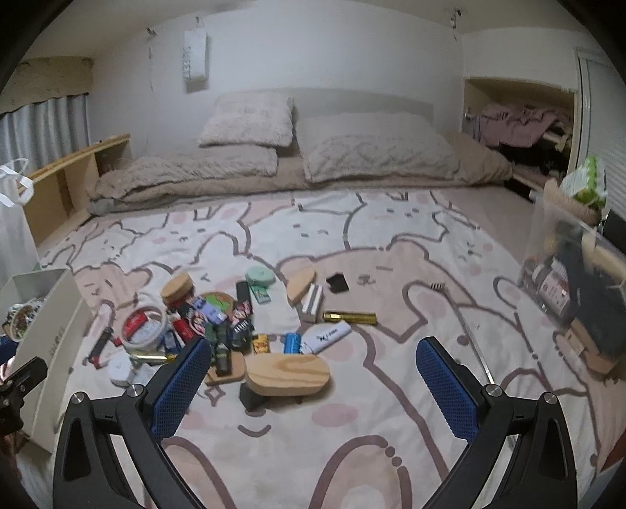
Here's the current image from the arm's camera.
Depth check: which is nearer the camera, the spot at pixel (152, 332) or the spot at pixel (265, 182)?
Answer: the spot at pixel (152, 332)
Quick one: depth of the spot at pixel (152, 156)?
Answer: 71.8 cm
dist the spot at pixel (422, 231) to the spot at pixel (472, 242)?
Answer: 13.5 cm
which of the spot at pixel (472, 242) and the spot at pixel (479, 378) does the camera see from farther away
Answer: the spot at pixel (472, 242)
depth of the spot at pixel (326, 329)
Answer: 32.1 cm
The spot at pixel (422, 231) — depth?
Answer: 55.2 cm
